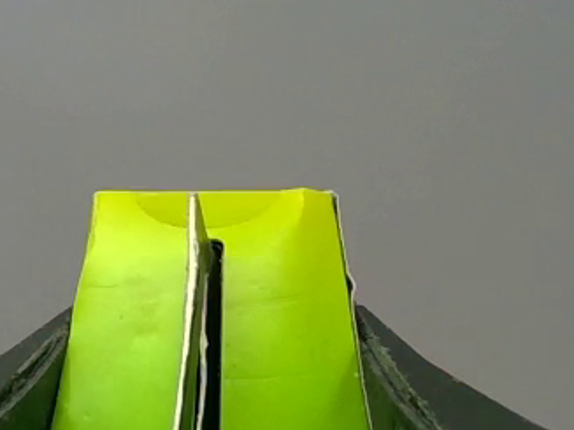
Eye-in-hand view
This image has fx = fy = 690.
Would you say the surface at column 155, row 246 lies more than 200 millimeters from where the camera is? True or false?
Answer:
False
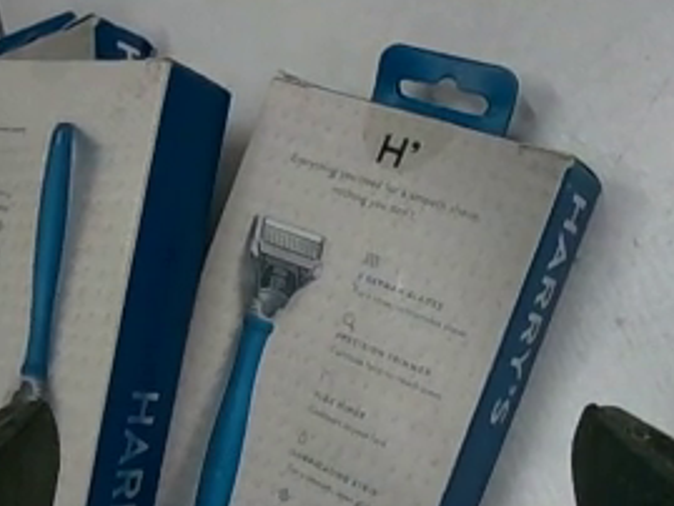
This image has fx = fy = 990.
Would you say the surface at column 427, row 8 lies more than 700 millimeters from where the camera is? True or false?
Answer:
False
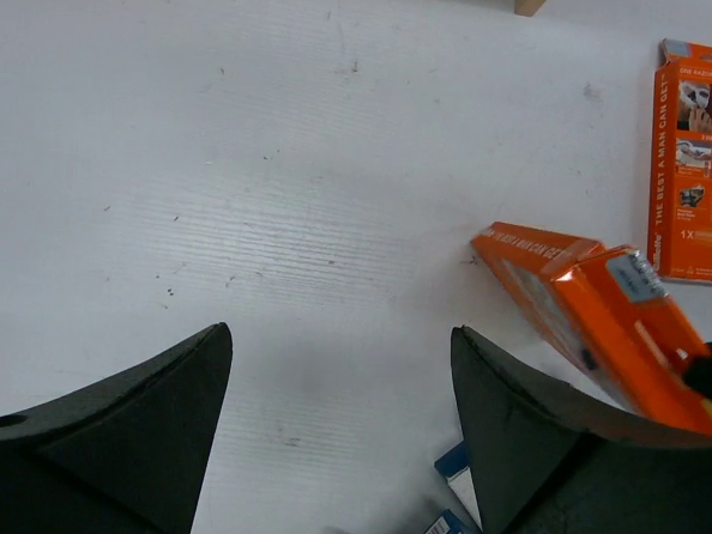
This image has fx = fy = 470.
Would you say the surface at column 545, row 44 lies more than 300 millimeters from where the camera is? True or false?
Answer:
True
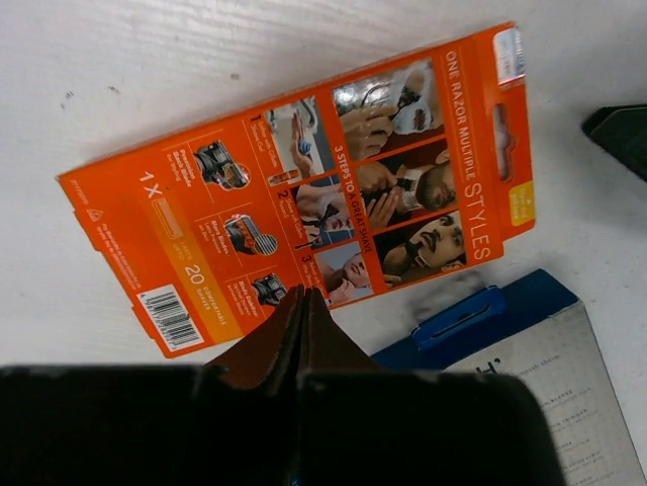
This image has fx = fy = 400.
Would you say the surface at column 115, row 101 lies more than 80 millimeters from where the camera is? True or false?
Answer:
True
